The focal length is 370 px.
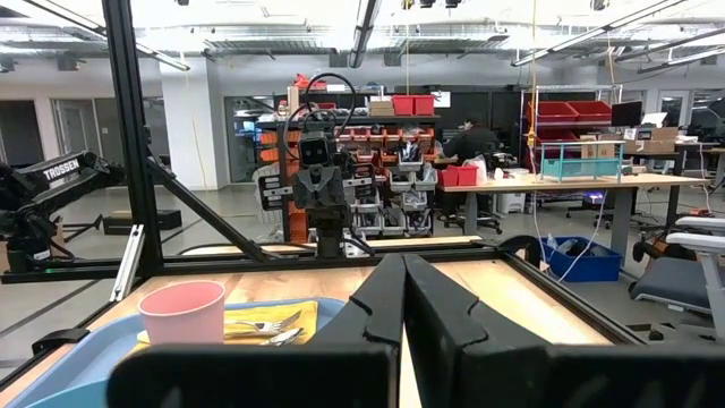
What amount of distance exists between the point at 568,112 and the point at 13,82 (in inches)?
259.39

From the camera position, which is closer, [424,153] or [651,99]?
[424,153]

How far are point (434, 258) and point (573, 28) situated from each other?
5054mm

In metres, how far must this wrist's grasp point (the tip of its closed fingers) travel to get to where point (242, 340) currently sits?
0.432

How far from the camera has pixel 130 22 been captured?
65.5 cm

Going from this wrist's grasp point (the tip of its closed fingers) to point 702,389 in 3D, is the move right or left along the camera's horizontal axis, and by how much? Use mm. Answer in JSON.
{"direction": "right", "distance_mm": 22}

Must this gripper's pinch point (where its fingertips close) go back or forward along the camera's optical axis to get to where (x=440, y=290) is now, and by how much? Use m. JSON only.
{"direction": "back", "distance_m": 0.031}

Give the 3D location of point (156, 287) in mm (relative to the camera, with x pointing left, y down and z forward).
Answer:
(379, 149, 668)

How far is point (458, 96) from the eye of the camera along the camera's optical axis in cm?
425.7

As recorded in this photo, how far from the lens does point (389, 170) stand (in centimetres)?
233.0

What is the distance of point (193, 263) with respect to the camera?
2.432 ft

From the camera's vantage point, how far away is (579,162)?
2477 millimetres

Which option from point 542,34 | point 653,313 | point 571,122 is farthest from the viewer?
point 542,34

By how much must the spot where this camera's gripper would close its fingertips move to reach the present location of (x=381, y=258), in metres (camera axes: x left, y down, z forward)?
(-0.025, 0.091, 0.652)

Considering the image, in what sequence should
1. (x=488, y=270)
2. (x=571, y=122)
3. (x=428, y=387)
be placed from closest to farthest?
(x=428, y=387) → (x=488, y=270) → (x=571, y=122)

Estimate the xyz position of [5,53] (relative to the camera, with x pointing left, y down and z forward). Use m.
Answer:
(4.293, -1.819, 4.364)

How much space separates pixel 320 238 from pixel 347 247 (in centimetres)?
7.6

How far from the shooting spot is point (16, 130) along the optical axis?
4.457m

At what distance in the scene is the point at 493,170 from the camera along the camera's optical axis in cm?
264.6

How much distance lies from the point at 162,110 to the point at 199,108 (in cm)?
49.7

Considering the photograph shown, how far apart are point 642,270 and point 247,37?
477.2 centimetres

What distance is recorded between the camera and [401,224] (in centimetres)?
237.2

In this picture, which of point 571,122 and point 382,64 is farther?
point 382,64

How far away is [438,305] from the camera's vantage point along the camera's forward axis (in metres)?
0.071

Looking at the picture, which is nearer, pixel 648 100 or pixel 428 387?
pixel 428 387

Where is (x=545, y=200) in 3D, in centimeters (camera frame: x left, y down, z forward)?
(-220.0, -7.2, 442.5)

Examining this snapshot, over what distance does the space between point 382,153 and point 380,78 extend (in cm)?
286.0
